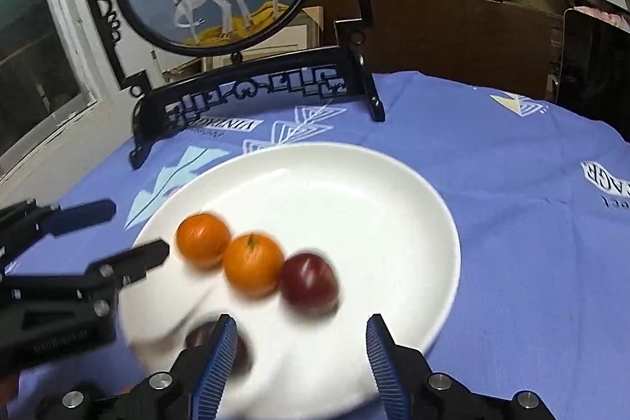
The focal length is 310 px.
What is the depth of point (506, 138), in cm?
31.7
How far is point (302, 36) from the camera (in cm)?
101.6
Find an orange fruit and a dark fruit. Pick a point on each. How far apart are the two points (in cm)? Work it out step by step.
Orange fruit: at (253, 257), depth ≈ 20.3 cm
Dark fruit: at (310, 287), depth ≈ 17.9 cm
Offset across the image ≈ 4.0 cm
Depth offset = 20.3 - 17.9 = 2.4 cm
Straight-line distance = √(offset across the image² + depth offset²) = √(4.0² + 2.4²) = 4.7 cm
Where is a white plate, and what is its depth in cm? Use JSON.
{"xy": [355, 205], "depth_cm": 26.9}
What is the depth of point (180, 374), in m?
0.081
